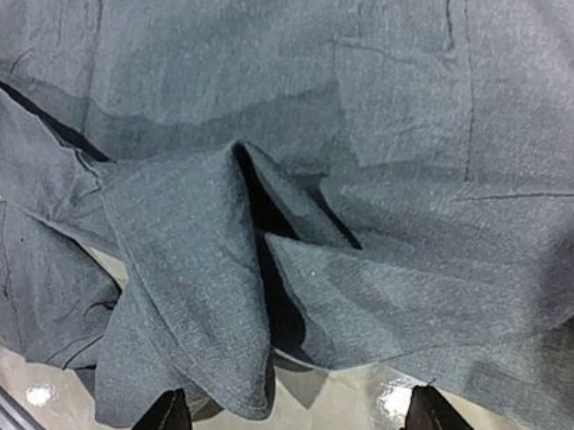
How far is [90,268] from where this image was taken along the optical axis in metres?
0.26

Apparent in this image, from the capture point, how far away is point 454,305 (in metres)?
0.12

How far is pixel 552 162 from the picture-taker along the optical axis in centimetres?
11.6

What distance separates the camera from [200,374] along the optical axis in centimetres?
14.5

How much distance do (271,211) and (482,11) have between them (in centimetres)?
8.9

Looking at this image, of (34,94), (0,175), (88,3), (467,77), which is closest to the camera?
(467,77)

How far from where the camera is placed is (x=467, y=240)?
12.8 centimetres

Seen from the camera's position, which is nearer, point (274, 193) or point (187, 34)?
point (274, 193)

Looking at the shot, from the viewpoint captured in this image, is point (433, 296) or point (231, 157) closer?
point (433, 296)

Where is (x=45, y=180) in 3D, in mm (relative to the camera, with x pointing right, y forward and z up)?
(-148, 267, 18)

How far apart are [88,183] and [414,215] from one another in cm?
17.8

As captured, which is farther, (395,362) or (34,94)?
(34,94)

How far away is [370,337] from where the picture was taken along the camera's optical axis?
0.458 feet

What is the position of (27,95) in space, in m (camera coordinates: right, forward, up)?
(-0.175, 0.280, 0.077)

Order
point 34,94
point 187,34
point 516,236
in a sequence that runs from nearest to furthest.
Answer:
point 516,236, point 187,34, point 34,94

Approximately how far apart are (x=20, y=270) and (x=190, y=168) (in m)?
0.22

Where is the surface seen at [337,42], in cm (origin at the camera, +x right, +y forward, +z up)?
(1.9, 17.1, 6.5)

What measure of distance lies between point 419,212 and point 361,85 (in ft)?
0.18

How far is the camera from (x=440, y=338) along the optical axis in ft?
0.41

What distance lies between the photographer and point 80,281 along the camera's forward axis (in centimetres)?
25.8

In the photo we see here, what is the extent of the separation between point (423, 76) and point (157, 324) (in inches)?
4.73

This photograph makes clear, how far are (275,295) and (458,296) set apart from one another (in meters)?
0.06

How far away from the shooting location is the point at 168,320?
0.480 ft
